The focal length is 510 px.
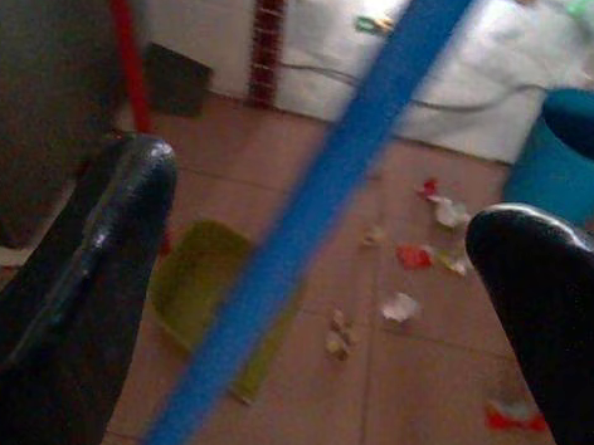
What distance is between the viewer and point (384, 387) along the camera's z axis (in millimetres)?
911

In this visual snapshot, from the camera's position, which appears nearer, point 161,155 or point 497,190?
point 161,155

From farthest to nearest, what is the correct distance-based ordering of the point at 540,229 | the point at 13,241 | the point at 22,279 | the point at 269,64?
the point at 269,64 > the point at 13,241 > the point at 540,229 > the point at 22,279

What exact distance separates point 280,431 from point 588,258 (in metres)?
0.84

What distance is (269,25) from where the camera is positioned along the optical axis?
3.787 feet

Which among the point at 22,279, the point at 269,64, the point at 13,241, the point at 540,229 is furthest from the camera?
the point at 269,64

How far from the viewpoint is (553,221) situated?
0.281ft

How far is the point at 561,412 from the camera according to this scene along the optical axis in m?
0.08

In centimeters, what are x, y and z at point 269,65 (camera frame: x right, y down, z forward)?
(-6.7, -38.5, 123.4)

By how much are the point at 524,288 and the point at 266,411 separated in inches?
32.81

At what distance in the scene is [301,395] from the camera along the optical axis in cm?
88.1

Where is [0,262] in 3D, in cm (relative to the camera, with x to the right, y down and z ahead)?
(-55.0, 7.3, 93.5)

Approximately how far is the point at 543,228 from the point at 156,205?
66 millimetres

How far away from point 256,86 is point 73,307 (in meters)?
1.28

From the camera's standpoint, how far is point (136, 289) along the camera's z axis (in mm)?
85

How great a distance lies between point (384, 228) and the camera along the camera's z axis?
1.13 metres

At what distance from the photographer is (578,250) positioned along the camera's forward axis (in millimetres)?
77

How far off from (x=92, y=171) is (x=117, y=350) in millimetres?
30

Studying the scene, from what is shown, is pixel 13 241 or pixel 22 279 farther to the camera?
pixel 13 241

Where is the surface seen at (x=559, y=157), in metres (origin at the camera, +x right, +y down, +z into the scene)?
(0.539, -0.134, 1.049)

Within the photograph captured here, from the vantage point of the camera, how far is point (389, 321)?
3.249 ft

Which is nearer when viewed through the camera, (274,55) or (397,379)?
(397,379)

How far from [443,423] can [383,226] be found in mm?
418
